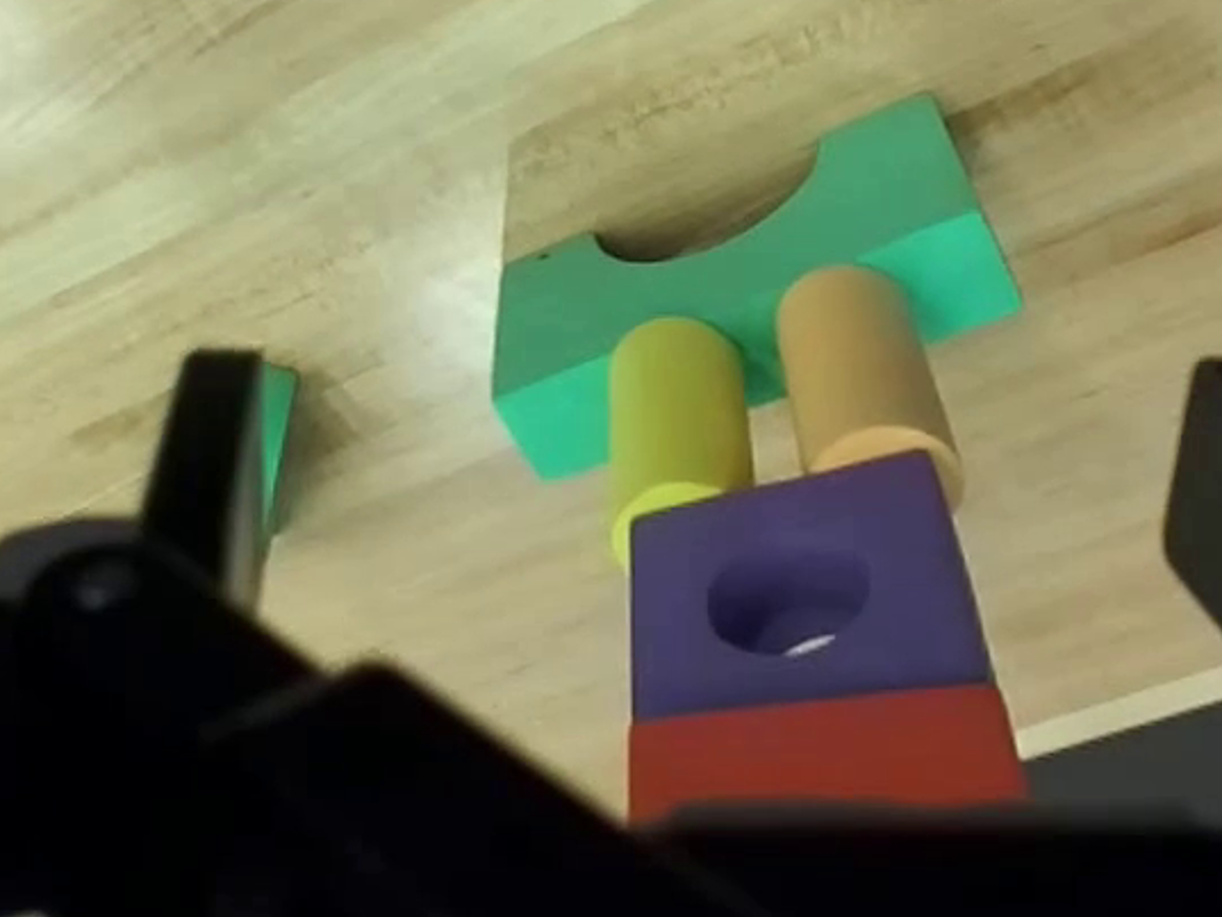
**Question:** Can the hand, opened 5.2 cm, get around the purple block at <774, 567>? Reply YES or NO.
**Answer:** NO

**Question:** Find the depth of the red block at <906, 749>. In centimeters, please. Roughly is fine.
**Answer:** 33 cm

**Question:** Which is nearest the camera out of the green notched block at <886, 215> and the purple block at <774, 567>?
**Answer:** the purple block

